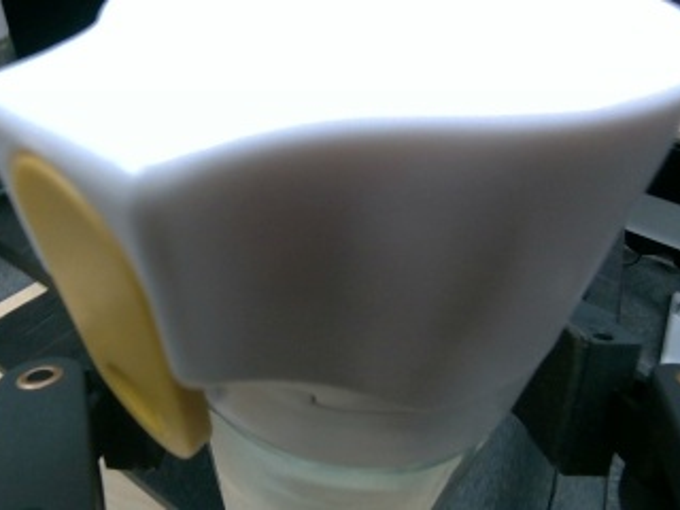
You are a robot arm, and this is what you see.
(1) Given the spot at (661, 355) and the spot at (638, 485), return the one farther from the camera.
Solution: the spot at (661, 355)
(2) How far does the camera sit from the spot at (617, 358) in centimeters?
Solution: about 7.6 centimetres
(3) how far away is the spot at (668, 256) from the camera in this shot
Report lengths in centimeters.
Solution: about 203.3 centimetres
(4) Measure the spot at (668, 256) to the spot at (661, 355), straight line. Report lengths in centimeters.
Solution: about 62.6 centimetres
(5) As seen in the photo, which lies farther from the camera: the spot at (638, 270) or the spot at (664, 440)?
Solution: the spot at (638, 270)
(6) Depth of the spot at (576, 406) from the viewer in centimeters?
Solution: about 7.8 centimetres
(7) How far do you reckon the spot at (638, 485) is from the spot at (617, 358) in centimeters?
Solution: about 1.8 centimetres
